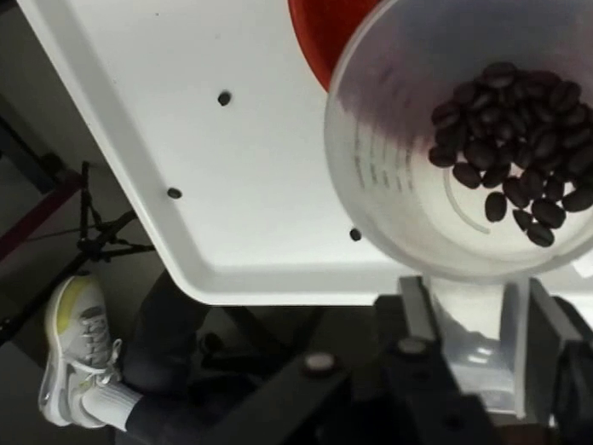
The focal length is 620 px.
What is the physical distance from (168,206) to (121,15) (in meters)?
0.15

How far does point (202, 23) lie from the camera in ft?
1.30

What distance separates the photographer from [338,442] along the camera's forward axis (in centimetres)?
11.7

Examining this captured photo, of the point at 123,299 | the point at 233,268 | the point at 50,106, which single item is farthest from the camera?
the point at 123,299

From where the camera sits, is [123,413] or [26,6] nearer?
[26,6]

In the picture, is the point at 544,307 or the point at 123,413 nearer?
the point at 544,307

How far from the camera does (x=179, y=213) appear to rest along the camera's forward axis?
0.51 metres

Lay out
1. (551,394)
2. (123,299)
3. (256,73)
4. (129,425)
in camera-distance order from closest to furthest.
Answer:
1. (551,394)
2. (256,73)
3. (129,425)
4. (123,299)

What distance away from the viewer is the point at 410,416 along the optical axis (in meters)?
0.10

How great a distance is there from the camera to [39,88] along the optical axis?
1.52m

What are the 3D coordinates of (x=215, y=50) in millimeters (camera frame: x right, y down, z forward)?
(-50, -108, 405)

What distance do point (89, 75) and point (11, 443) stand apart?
1296 millimetres

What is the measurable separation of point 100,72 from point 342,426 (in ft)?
1.26

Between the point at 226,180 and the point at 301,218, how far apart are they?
0.06 meters

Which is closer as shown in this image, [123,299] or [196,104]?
[196,104]

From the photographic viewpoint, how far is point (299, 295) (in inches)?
19.18

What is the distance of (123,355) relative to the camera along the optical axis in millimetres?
1103

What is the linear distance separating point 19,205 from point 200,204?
1.48 meters

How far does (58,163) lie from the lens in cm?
165.7

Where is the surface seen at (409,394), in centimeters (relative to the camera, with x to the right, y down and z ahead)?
(1.9, 2.9, 10.4)

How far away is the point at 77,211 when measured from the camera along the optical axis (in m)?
1.70

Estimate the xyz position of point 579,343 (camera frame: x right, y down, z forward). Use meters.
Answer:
(0.059, 0.025, 0.124)

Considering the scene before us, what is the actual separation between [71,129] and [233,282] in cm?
118.6
